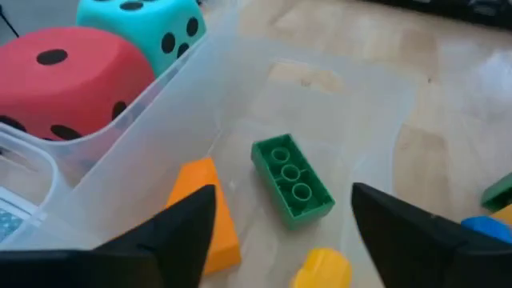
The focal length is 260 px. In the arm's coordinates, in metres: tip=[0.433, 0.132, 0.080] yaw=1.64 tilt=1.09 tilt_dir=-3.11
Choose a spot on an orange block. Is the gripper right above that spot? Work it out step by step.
Orange block: pixel (198, 172)
Spot straight below the gripper: (265, 258)
Gap right in the picture ~ -0.045 m
Gap up in the picture ~ 0.038 m
Picture right, in the arm's axes = (cos(yaw), sin(yaw)) = (cos(1.64), sin(1.64)) = (-0.069, 0.998)
Picture up, in the arm's axes = (-sin(yaw), cos(yaw)) = (-0.998, -0.069)
Move = gap right * picture right + gap up * picture up = -0.045 * (-0.069, 0.998) + 0.038 * (-0.998, -0.069) = (-0.035, -0.048) m
Goal = tip + move = (0.433, 0.132) + (-0.035, -0.048) = (0.398, 0.084) m
Length of the move = sqrt((-0.035)**2 + (-0.048)**2) = 0.059 m
Lined up (within 0.02 m)? 0.059 >= 0.02, so no
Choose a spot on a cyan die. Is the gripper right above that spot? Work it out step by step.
Cyan die: pixel (161, 24)
Spot straight below the gripper: (265, 258)
Gap right in the picture ~ -0.083 m
Gap up in the picture ~ 0.141 m
Picture right, in the arm's axes = (cos(yaw), sin(yaw)) = (cos(1.64), sin(1.64)) = (-0.069, 0.998)
Picture up, in the arm's axes = (-sin(yaw), cos(yaw)) = (-0.998, -0.069)
Move = gap right * picture right + gap up * picture up = -0.083 * (-0.069, 0.998) + 0.141 * (-0.998, -0.069) = (-0.135, -0.093) m
Goal = tip + move = (0.433, 0.132) + (-0.135, -0.093) = (0.298, 0.039) m
Length of the move = sqrt((-0.135)**2 + (-0.093)**2) = 0.164 m
Lined up (within 0.02 m)? 0.164 >= 0.02, so no
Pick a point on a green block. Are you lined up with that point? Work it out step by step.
Green block: pixel (302, 200)
Spot straight below the gripper: (265, 258)
Gap right in the picture ~ 0.022 m
Gap up in the picture ~ 0.028 m
Picture right, in the arm's axes = (cos(yaw), sin(yaw)) = (cos(1.64), sin(1.64)) = (-0.069, 0.998)
Picture up, in the arm's axes = (-sin(yaw), cos(yaw)) = (-0.998, -0.069)
Move = gap right * picture right + gap up * picture up = 0.022 * (-0.069, 0.998) + 0.028 * (-0.998, -0.069) = (-0.029, 0.020) m
Goal = tip + move = (0.433, 0.132) + (-0.029, 0.020) = (0.404, 0.152) m
Length of the move = sqrt((-0.029)**2 + 0.020**2) = 0.035 m
Lined up (within 0.02 m)? 0.035 >= 0.02, so no
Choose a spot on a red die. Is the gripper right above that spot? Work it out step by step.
Red die: pixel (77, 72)
Spot straight below the gripper: (265, 258)
Gap right in the picture ~ -0.114 m
Gap up in the picture ~ 0.072 m
Picture right, in the arm's axes = (cos(yaw), sin(yaw)) = (cos(1.64), sin(1.64)) = (-0.069, 0.998)
Picture up, in the arm's axes = (-sin(yaw), cos(yaw)) = (-0.998, -0.069)
Move = gap right * picture right + gap up * picture up = -0.114 * (-0.069, 0.998) + 0.072 * (-0.998, -0.069) = (-0.064, -0.119) m
Goal = tip + move = (0.433, 0.132) + (-0.064, -0.119) = (0.369, 0.013) m
Length of the move = sqrt((-0.064)**2 + (-0.119)**2) = 0.135 m
Lined up (within 0.02 m)? 0.135 >= 0.02, so no
